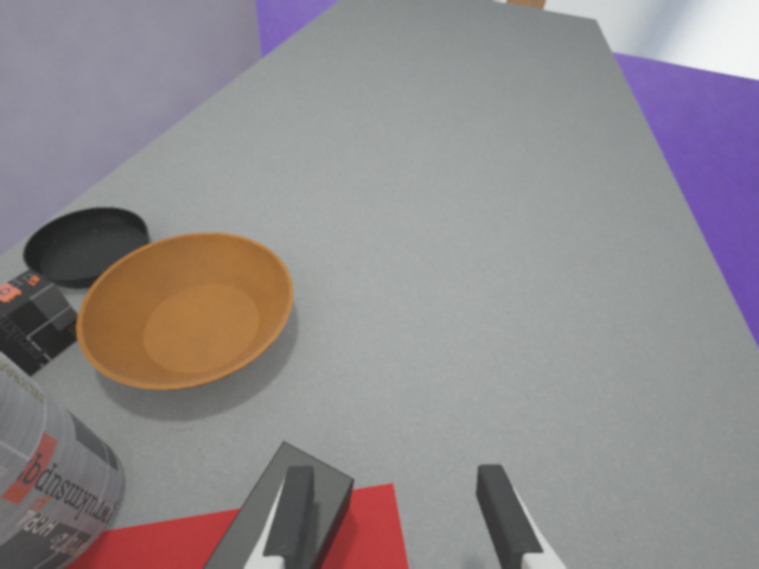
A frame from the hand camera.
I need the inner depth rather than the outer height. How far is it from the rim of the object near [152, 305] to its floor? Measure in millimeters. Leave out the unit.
29

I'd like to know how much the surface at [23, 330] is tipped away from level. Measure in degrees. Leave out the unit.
90

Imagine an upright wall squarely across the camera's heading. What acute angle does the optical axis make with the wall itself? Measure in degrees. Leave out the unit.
42

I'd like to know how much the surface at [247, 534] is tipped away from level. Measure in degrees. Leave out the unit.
0

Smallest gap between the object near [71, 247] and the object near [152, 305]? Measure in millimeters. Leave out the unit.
19

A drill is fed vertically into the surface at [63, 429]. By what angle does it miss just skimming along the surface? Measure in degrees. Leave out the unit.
0

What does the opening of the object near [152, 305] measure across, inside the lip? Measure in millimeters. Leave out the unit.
119

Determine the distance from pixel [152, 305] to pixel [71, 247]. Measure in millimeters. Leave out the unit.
96

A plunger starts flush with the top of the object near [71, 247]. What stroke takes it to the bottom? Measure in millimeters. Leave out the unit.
13

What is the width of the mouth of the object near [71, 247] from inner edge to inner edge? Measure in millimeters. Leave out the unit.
77

